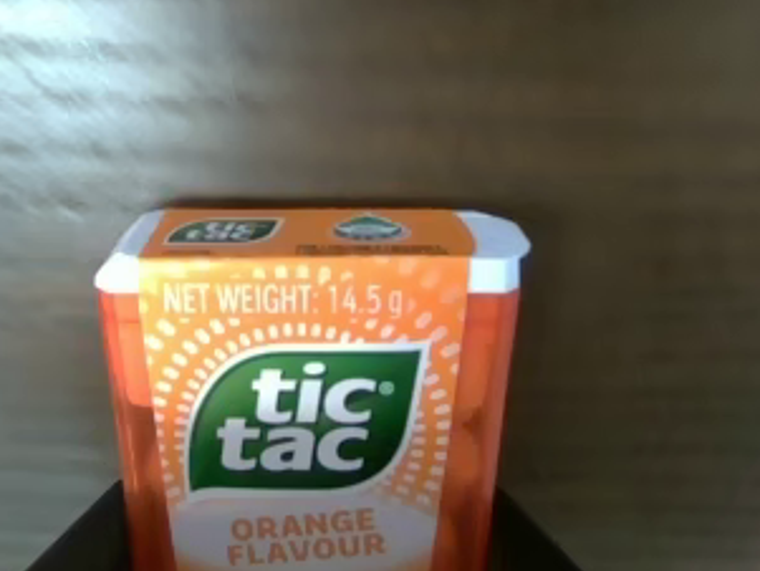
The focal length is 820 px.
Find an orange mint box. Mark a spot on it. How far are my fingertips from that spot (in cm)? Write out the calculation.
Where the fingertips would meet: at (294, 538), depth ≈ 9.6 cm
Orange mint box: at (306, 322), depth ≈ 7.1 cm
Forward = object depth − fingertip depth = 7.1 − 9.6 = -2.5 cm
Right of the fingertips ≈ 0.1 cm
Down from the fingertips ≈ -2.8 cm
Total distance = √(forward² + right² + down²) = √((-2.5)² + 0.1² + (-2.8)²) = 3.8 cm
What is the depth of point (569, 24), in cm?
8.6
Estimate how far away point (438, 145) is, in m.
0.089
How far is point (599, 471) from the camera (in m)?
0.101
